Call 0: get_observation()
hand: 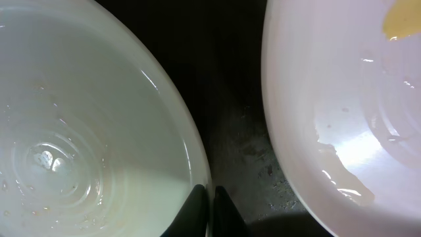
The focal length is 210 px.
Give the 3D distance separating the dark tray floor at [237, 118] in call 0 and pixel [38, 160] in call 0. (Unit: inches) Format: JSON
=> {"answer_in": 4.3}
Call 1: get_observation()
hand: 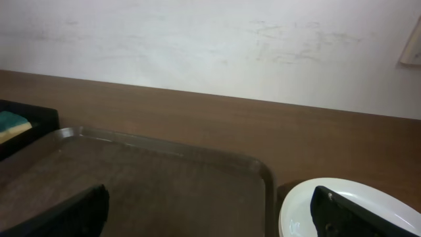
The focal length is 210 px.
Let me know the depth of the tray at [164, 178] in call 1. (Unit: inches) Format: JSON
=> {"answer_in": 12.9}
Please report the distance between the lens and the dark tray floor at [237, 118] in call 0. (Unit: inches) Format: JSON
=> {"answer_in": 3.9}
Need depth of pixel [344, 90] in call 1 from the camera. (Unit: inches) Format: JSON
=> {"answer_in": 21.7}
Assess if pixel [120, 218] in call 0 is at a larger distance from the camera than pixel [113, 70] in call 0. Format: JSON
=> {"answer": true}
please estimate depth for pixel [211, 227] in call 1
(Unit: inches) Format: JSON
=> {"answer_in": 10.2}
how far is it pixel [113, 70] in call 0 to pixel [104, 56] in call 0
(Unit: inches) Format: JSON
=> {"answer_in": 0.3}
